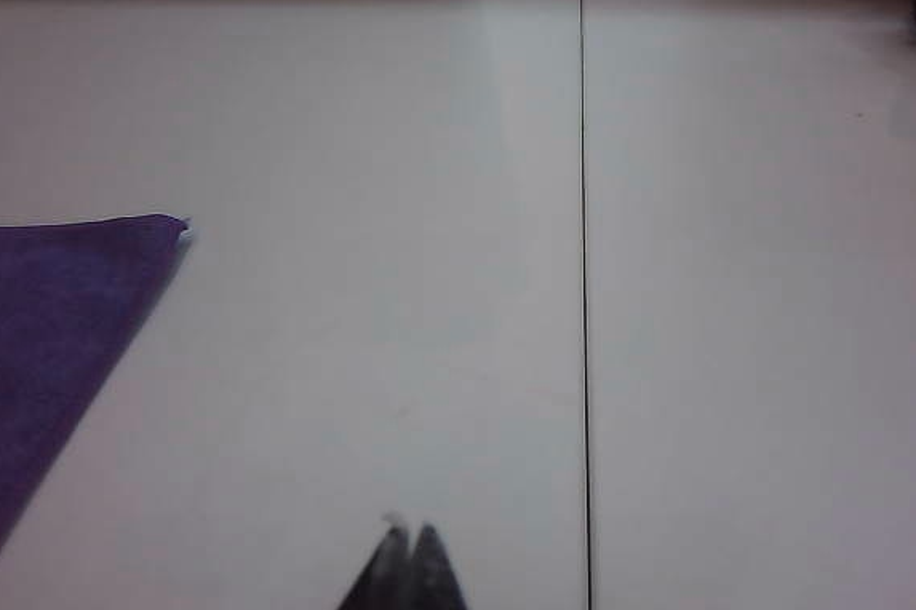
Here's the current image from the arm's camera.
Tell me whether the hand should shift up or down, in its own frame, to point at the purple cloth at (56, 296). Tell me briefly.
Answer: It's down.
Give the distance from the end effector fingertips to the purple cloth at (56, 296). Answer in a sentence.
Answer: Distance from the claw tips to the purple cloth is estimated at 265 millimetres.
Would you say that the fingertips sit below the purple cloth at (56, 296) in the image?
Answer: Yes.
